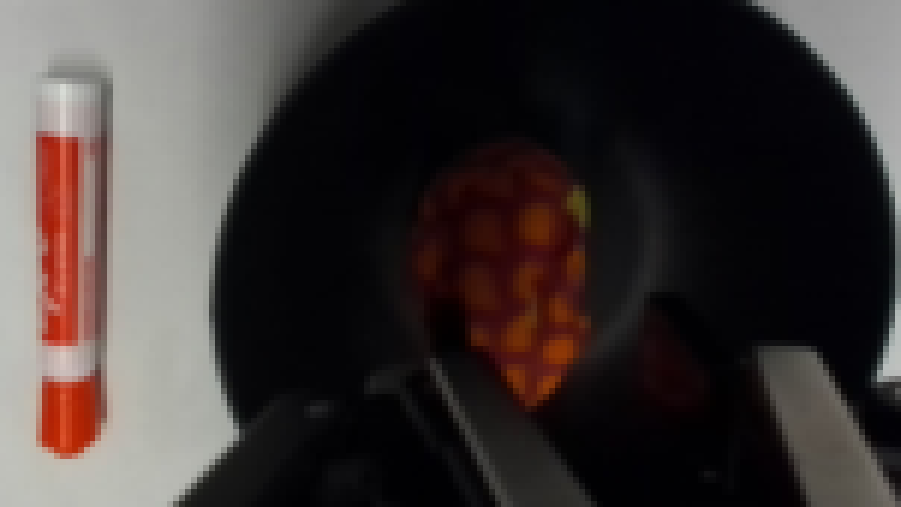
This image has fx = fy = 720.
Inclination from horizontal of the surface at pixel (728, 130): 65°
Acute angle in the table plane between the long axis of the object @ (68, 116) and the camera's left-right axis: 83°
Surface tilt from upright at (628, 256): 84°
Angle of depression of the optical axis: 73°
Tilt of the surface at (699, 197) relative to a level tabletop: 50°
